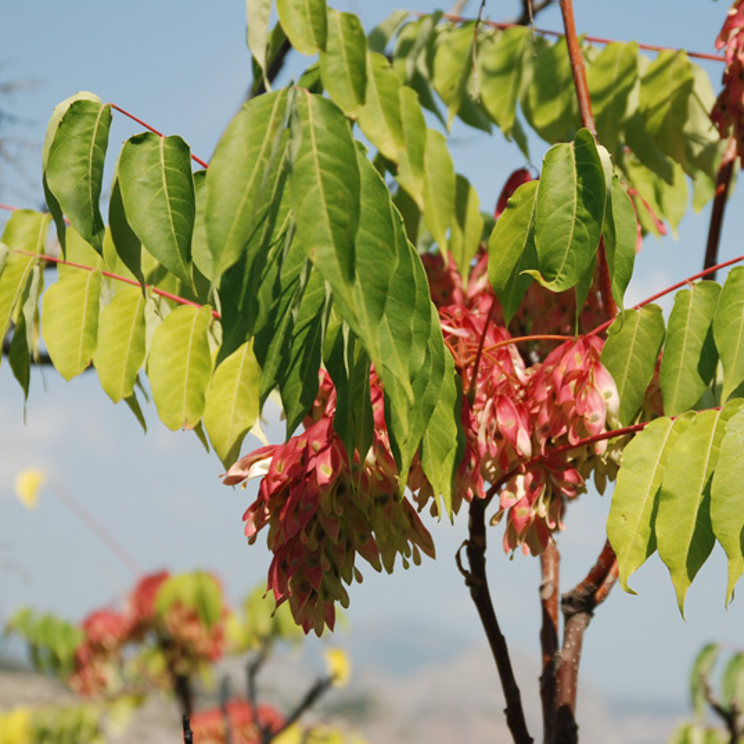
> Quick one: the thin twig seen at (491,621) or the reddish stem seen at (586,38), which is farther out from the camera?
The reddish stem
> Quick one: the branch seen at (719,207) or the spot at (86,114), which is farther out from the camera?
The branch seen at (719,207)
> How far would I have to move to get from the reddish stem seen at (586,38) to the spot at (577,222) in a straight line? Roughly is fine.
37 centimetres
